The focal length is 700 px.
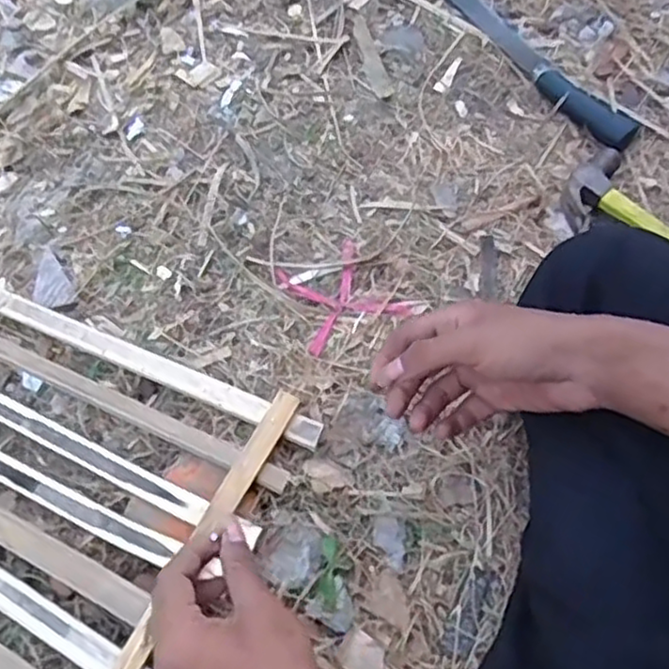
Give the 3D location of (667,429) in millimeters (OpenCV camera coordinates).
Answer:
(187, 53, 394)

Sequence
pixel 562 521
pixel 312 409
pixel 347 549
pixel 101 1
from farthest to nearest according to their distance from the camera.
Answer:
pixel 101 1, pixel 312 409, pixel 347 549, pixel 562 521

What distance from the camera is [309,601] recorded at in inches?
18.71

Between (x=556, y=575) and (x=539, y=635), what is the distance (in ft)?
0.120

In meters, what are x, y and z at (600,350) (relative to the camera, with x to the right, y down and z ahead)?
(0.150, 0.009, 0.394)

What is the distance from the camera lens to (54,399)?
574 millimetres

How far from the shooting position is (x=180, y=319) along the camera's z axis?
59.4cm

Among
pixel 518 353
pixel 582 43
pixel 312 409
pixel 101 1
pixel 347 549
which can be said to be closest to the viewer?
pixel 518 353

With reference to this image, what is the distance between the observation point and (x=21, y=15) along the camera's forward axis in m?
0.774

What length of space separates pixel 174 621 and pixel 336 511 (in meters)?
0.156

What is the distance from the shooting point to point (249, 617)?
0.379 meters

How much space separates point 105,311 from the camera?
24.05 inches

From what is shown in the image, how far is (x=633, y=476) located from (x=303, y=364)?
253mm

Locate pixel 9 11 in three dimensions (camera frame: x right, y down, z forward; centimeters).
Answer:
(-36.4, -36.2, 77.3)

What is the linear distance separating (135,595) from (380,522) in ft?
0.560

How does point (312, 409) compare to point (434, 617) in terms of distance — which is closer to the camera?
point (434, 617)

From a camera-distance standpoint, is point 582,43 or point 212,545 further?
point 582,43

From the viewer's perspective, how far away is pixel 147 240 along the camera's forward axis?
635mm

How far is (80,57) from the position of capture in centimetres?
72.8

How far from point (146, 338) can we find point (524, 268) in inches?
12.61

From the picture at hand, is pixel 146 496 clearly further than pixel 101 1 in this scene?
No

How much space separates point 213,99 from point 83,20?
0.201 m

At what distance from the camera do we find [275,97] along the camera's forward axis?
2.292ft
